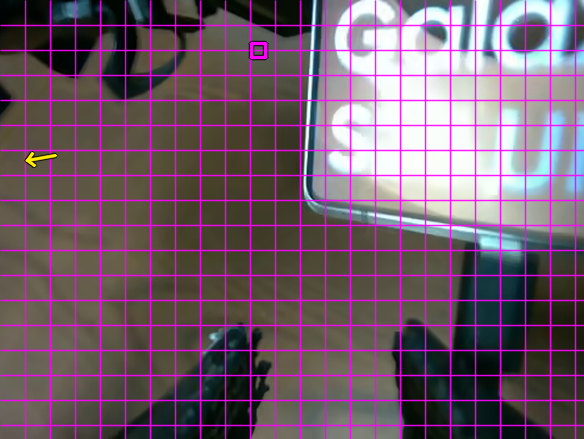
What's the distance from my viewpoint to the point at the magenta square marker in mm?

425 mm

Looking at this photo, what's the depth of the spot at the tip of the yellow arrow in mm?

592 mm

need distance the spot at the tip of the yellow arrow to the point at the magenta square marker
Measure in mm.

395 mm

